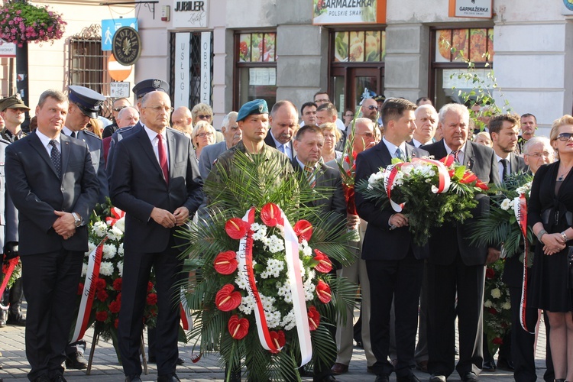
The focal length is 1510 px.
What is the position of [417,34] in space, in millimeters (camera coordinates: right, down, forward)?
(2434, -2903, 28087)

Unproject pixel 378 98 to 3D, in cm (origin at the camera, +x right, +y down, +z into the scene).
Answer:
(156, -158, 2568)

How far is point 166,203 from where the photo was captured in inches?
452

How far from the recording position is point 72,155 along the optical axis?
11.6 meters

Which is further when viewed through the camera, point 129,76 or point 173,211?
point 129,76

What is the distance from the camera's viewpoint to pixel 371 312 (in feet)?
39.9

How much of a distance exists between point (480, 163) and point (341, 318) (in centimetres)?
220

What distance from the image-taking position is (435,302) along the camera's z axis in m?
12.6

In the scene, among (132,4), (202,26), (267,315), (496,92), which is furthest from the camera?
(132,4)

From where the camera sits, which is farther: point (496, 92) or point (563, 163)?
point (496, 92)

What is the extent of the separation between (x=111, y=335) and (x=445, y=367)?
274 centimetres

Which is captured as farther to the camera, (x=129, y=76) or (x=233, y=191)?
(x=129, y=76)

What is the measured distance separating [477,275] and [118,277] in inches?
116

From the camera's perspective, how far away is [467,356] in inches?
490

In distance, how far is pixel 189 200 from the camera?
1169cm

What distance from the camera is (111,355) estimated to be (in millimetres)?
13459

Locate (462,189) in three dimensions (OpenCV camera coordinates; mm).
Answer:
(1333, -9, 11443)

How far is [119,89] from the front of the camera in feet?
99.4

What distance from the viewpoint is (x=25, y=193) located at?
1118 centimetres

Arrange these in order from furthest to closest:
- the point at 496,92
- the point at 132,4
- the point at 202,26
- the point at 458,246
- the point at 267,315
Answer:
the point at 132,4
the point at 202,26
the point at 496,92
the point at 458,246
the point at 267,315

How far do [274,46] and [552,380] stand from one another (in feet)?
67.6

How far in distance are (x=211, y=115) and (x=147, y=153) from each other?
29.4 feet

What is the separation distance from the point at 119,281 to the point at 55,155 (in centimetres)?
131
